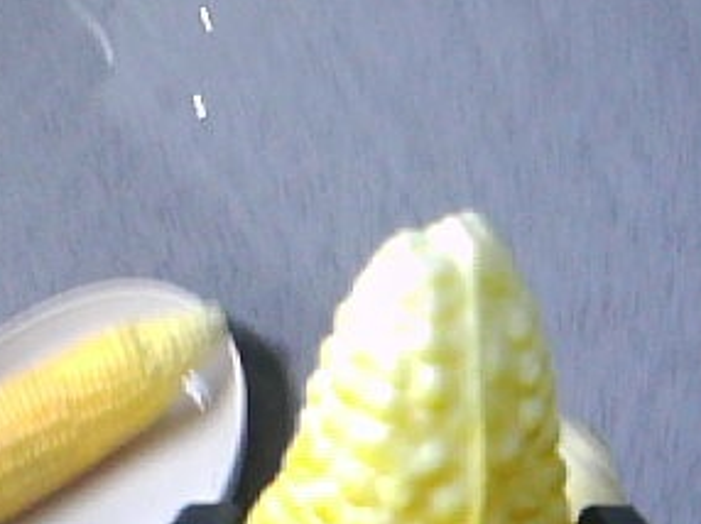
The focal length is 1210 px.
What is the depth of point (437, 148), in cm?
54.6
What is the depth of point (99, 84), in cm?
71.7
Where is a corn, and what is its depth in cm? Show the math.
Position in the image: (30, 434)
Opposite edges: (4, 380), (64, 484)
Apparent size = sqrt((64 - 4)^2 + (484 - 380)^2) = 120 px
Physical size: about 4.8 cm
Depth = focal length * physical size / apparent size = 1210 * 4.8 / 120 = 48.4 cm
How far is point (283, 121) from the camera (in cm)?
61.2
